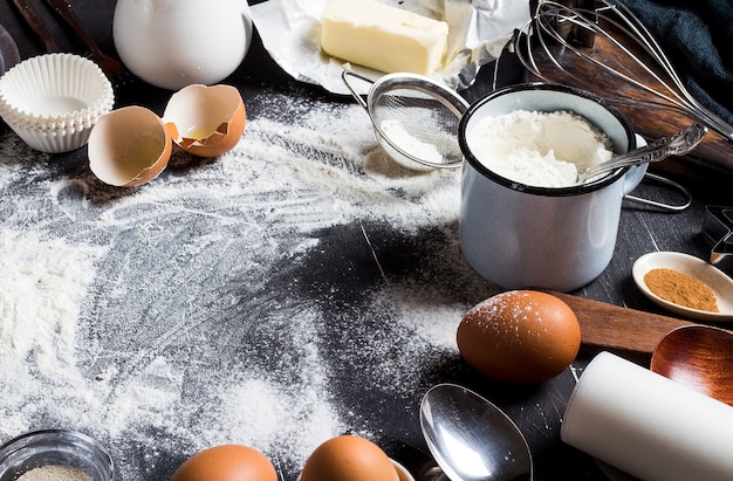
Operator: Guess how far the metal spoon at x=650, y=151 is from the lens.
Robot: The depth is 672 millimeters.
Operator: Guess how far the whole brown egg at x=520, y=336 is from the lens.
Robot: The depth is 658 millimeters.
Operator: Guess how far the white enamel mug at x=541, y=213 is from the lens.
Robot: The depth is 687 millimeters.
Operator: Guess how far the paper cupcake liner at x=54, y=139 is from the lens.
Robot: The depth is 798 millimeters.
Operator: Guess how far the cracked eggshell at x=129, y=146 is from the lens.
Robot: The depth is 806 millimeters.
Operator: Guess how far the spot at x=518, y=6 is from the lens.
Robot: The depth is 871 millimeters.
